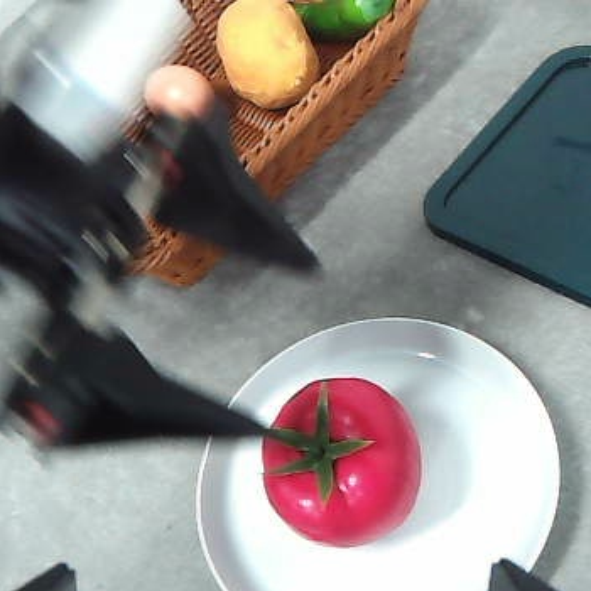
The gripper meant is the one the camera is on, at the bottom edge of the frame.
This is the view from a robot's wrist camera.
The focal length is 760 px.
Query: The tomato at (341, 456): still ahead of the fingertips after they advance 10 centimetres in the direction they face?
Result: Yep
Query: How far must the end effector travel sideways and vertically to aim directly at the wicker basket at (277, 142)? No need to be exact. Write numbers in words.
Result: Left: zero centimetres, up: five centimetres
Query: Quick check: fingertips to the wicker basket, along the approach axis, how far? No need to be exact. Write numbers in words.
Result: Thirty-eight centimetres
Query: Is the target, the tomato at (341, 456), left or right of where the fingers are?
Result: Right
